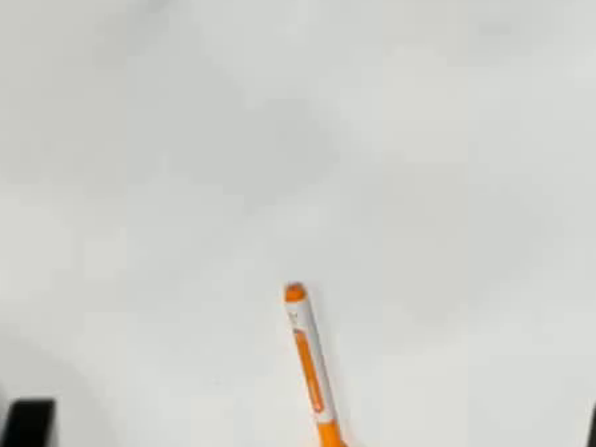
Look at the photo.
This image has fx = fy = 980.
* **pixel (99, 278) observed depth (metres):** 0.49
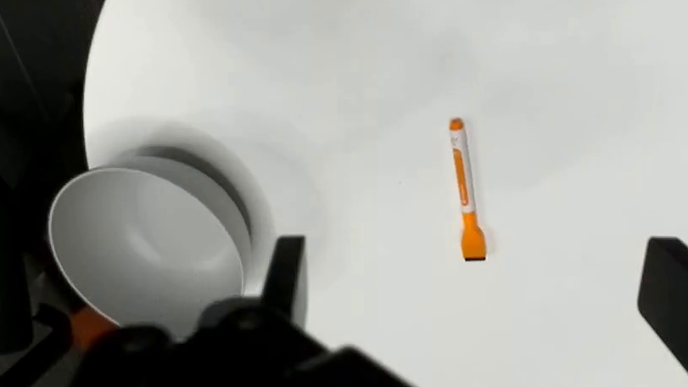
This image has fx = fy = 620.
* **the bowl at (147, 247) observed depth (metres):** 0.59
